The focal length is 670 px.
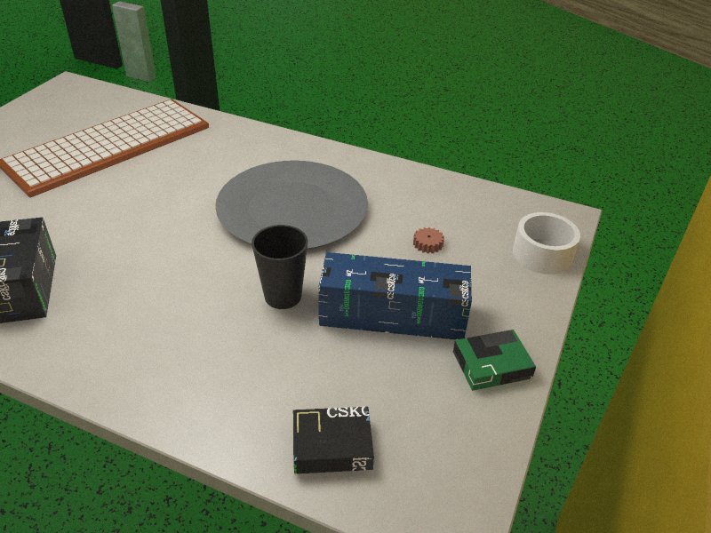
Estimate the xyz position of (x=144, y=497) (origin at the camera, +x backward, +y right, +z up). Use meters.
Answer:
(-1.749, -0.547, -0.598)

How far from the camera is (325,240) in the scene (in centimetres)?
104.7

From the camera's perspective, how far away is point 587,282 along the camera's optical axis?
7.968ft

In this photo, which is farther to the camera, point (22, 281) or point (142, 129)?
point (142, 129)

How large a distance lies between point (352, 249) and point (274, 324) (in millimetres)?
198

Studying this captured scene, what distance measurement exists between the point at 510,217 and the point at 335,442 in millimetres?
546

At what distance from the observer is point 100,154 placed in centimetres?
120.8

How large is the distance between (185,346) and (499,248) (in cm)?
50.4

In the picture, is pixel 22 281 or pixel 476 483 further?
pixel 22 281

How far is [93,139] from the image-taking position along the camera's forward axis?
1.250 m

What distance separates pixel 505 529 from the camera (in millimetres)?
713

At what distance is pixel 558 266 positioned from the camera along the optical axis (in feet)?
3.327

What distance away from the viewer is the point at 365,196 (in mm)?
1136

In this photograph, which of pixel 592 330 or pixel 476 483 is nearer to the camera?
pixel 476 483

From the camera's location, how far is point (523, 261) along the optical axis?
103.0 cm

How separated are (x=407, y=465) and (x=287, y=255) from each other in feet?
1.127

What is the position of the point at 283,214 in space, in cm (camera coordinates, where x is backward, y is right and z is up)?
(-111.0, -11.9, 8.6)
